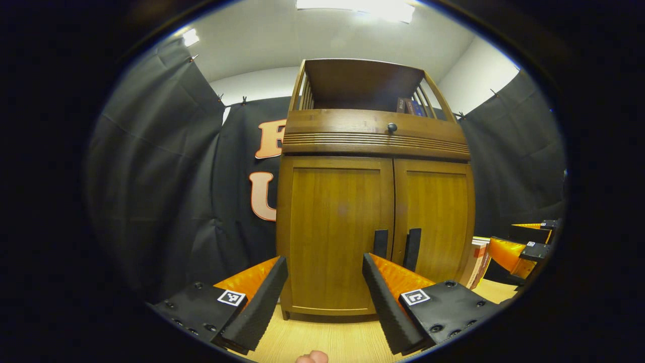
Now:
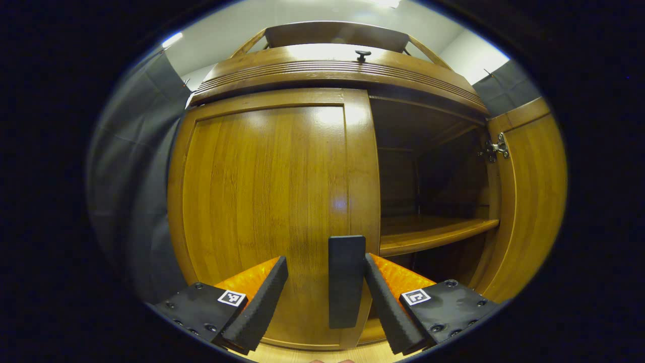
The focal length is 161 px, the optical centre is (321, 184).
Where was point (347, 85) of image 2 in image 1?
[381, 155]
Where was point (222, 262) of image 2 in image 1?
[315, 247]
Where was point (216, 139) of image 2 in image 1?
[314, 183]
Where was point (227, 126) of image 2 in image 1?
[319, 176]
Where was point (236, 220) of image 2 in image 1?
[328, 224]
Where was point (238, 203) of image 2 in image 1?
[330, 216]
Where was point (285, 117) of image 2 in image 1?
[353, 175]
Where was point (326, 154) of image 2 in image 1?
[371, 195]
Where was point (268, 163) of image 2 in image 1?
[346, 198]
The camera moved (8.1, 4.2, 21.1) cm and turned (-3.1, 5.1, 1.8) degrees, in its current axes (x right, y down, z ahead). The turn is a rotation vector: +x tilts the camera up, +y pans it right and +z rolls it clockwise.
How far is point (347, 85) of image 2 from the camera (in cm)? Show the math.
Match in image 1: (381, 155)
Lens distortion: too large to triangulate
Depth by eye ≈ 17.4 cm
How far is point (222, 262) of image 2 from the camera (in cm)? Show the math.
Match in image 1: (315, 247)
Lens distortion: too large to triangulate
Depth by eye ≈ 15.0 cm
